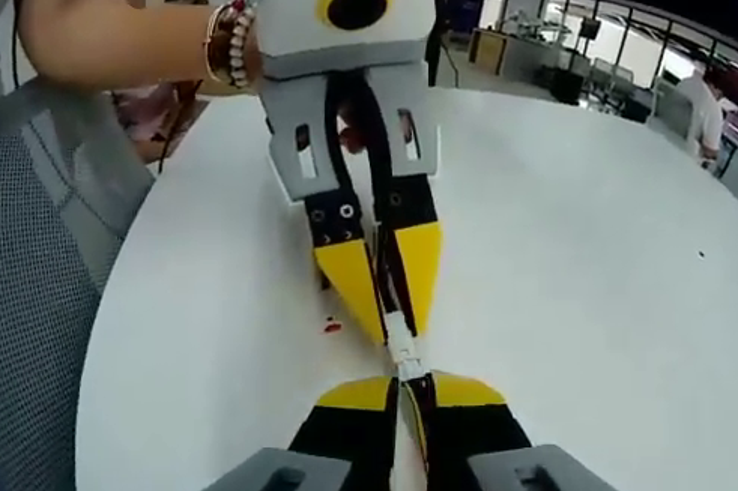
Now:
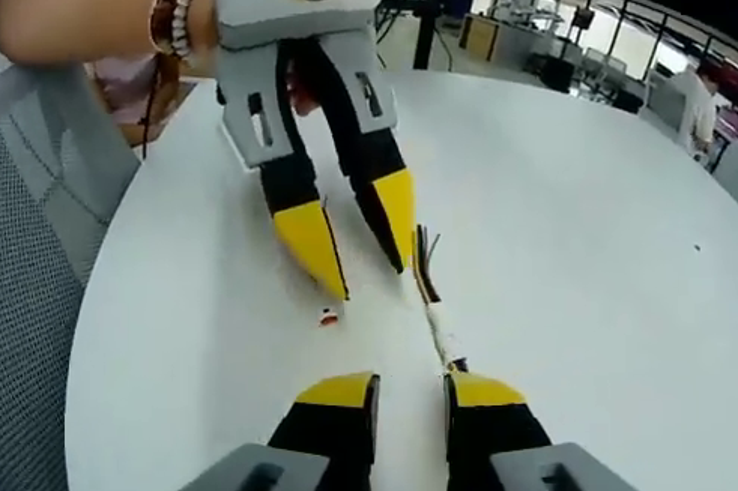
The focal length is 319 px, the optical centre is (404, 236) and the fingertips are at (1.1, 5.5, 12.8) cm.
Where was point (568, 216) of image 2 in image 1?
[573, 228]
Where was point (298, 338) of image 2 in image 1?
[306, 343]
